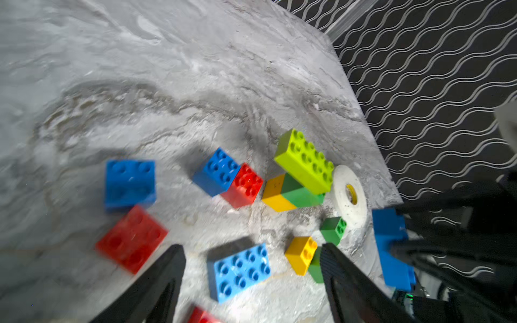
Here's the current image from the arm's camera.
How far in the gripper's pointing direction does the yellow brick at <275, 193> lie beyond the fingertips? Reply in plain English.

The forward offset of the yellow brick at <275, 193> from the gripper's fingertips along the gripper's axis is 122 mm.

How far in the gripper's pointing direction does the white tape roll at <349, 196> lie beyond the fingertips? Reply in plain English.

The forward offset of the white tape roll at <349, 196> from the gripper's fingertips along the gripper's axis is 245 mm.

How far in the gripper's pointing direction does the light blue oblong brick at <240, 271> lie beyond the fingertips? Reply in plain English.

The forward offset of the light blue oblong brick at <240, 271> from the gripper's fingertips along the gripper's axis is 49 mm.

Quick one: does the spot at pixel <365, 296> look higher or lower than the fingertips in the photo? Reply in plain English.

The spot at pixel <365, 296> is lower in the photo.

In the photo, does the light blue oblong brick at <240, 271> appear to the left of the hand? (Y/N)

Y.

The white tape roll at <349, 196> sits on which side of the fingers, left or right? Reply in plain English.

In this image, the white tape roll at <349, 196> sits on the gripper's right.

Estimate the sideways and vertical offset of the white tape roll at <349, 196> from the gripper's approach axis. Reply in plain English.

To center the white tape roll at <349, 196> on the tool axis, the gripper moves 205 mm to the right and 164 mm down.

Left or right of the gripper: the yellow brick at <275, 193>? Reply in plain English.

The yellow brick at <275, 193> lies to the gripper's right.

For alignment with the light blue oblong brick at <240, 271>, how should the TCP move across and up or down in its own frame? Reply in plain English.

To line the gripper up with the light blue oblong brick at <240, 271> in its own frame, it should move 14 mm to the left and 91 mm down.

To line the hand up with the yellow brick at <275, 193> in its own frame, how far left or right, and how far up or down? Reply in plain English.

In the tool frame, pointing the fingers straight at the yellow brick at <275, 193> calls for a shift of 27 mm to the right and 59 mm down.

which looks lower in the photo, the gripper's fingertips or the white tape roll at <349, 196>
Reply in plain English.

The gripper's fingertips are lower in the photo.

